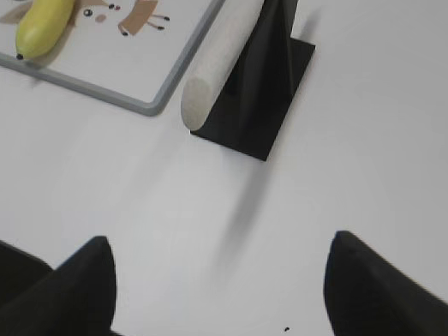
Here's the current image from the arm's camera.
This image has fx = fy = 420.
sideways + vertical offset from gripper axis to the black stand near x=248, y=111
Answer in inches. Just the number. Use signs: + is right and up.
(1.1, -1.0)
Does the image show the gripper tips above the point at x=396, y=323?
Yes
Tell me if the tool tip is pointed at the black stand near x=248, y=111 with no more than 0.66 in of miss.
No
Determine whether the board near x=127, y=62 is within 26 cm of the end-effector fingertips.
No
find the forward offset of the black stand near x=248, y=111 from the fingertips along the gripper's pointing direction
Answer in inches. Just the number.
10.6
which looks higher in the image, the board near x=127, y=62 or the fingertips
The board near x=127, y=62
